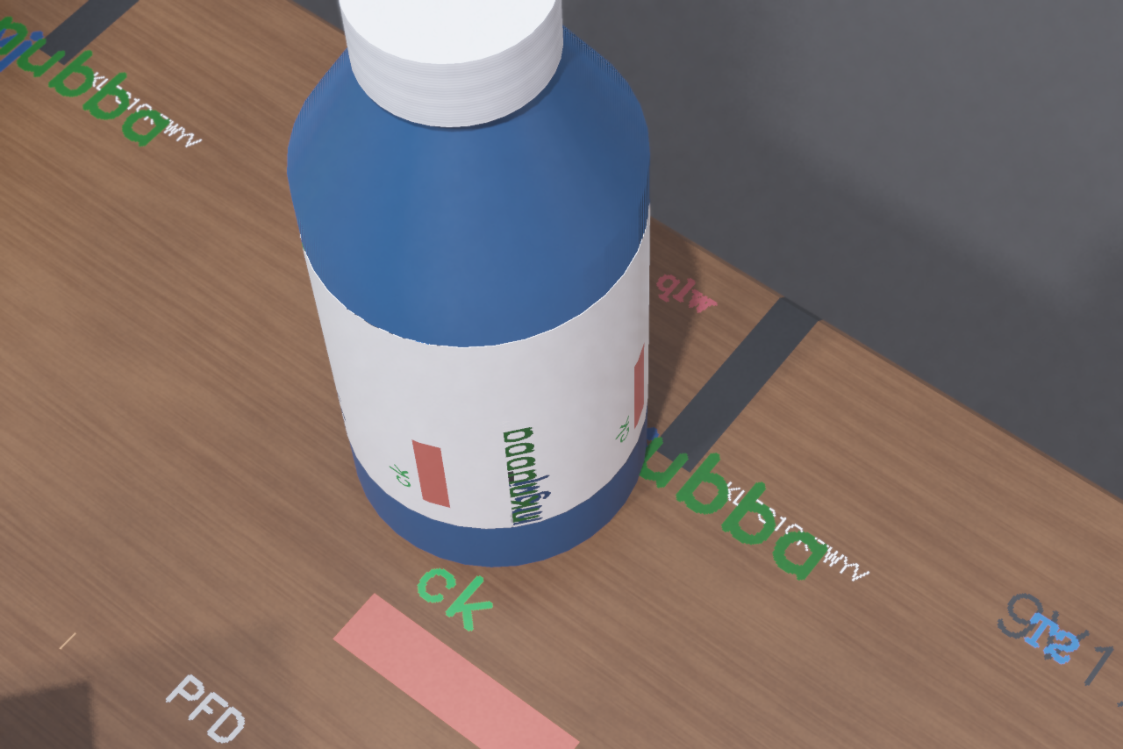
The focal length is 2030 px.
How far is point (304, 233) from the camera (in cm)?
30.0
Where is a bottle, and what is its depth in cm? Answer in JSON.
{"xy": [480, 272], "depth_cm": 28.8}
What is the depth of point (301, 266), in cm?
39.8
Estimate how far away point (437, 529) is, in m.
0.35
